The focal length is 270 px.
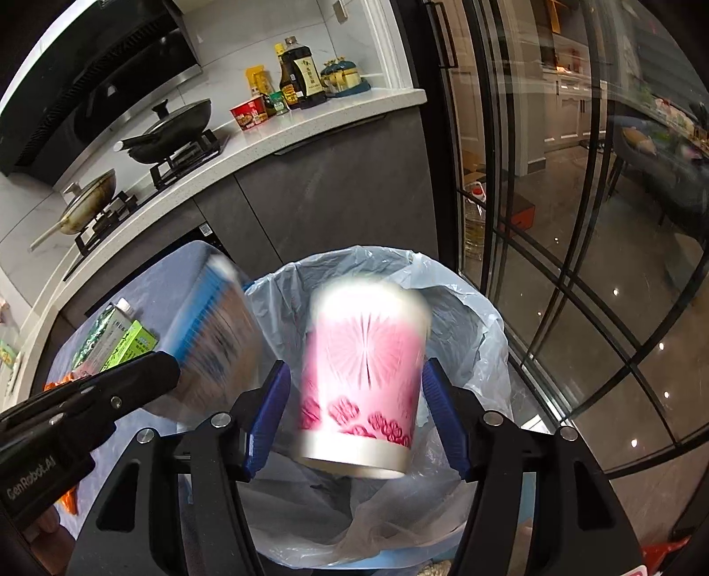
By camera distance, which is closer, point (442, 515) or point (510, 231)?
point (442, 515)

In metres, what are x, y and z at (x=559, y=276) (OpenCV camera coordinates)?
(0.470, -0.051, 0.506)

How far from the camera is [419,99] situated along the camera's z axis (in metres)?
0.561

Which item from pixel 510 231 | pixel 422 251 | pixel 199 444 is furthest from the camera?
pixel 422 251

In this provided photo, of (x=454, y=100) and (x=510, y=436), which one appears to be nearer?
(x=510, y=436)

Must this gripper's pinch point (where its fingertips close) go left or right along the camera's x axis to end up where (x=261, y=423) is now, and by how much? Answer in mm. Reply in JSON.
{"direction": "left", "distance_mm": 31}

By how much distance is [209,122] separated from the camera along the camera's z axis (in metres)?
0.835

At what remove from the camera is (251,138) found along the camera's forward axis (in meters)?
0.607

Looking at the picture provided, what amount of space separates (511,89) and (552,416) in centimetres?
92.3

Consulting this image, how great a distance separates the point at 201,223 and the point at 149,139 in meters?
0.317

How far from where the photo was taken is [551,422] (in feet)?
2.237

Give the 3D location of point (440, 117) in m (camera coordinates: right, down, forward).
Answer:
(0.237, -0.510, 0.626)

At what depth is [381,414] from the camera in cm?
9.7

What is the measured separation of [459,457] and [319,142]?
26.61 inches

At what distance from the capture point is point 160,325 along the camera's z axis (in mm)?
277

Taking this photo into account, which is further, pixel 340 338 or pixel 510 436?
pixel 340 338

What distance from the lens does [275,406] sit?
0.301 feet

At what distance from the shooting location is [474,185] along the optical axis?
762 mm

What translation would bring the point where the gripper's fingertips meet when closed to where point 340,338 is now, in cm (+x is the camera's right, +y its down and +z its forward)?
(-0.7, -2.0, -1.6)

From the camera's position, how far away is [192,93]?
720 millimetres

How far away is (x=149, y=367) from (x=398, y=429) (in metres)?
0.107

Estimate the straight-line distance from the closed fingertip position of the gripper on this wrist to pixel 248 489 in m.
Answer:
0.136

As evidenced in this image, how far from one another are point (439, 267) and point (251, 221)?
0.596m

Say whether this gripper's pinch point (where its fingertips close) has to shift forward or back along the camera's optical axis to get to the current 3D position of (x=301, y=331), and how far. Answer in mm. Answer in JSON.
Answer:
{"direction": "forward", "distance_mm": 171}

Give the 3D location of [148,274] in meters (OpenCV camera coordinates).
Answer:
(-0.373, -0.042, 0.390)

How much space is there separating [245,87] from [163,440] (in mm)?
1213

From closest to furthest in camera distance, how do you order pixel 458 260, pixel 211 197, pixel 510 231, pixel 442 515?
pixel 442 515 → pixel 211 197 → pixel 510 231 → pixel 458 260
